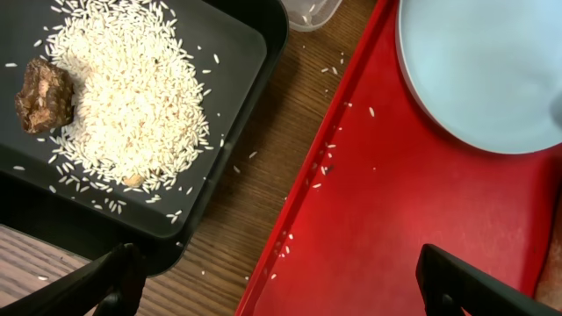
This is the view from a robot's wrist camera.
1. my fingertips and the black tray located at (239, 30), less than 25 centimeters apart?
yes
